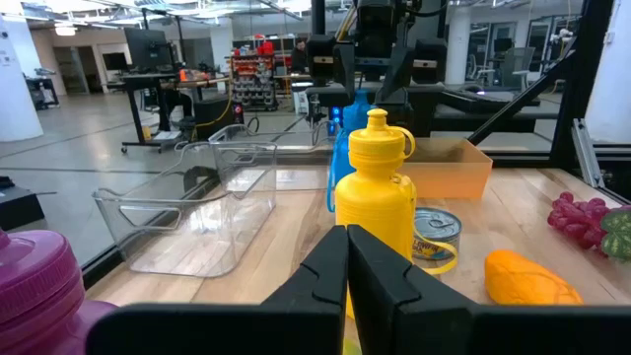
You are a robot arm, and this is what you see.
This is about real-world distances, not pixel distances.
As the crow flies, point 358,66 to point 37,39 is 669.6 cm.
The depth of point 156,45 is 397.0 cm.
A straight line from point 17,87 to point 563,284 would be 606.8 cm long.
The depth of point 65,285 is 21.7 cm.
